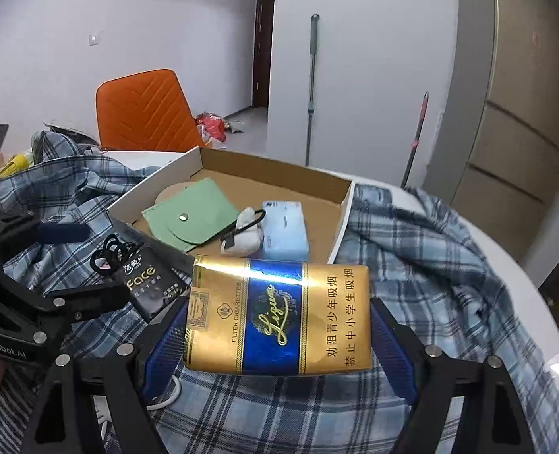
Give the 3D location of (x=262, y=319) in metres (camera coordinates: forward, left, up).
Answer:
(0.100, 0.007, -0.040)

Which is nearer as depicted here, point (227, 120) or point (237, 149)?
point (237, 149)

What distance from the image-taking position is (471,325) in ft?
0.520

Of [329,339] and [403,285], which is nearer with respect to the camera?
[329,339]

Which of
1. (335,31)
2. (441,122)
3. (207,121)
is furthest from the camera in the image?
(207,121)

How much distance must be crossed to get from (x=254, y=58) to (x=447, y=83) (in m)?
3.462

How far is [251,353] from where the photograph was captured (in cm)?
9.4

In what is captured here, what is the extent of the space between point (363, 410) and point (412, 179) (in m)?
1.385

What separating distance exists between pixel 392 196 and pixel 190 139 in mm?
826

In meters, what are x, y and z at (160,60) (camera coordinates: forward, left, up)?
(1.699, 1.104, 1.576)

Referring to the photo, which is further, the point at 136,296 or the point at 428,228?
the point at 428,228

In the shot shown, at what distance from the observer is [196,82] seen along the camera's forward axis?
2.357 m

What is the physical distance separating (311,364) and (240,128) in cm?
310.7

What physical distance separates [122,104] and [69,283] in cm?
77.3

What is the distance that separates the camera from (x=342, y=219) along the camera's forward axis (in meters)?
0.246

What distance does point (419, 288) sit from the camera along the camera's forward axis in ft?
0.735

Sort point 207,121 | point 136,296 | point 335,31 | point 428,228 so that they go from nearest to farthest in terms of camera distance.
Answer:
1. point 136,296
2. point 428,228
3. point 335,31
4. point 207,121

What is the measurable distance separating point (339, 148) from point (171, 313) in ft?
4.445

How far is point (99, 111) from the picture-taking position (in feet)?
1.995

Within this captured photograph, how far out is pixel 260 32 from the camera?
2999 millimetres

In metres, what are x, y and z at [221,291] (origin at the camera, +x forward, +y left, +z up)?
(0.105, 0.026, -0.029)

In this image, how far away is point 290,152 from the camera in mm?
1409

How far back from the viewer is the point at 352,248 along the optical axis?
26.8cm
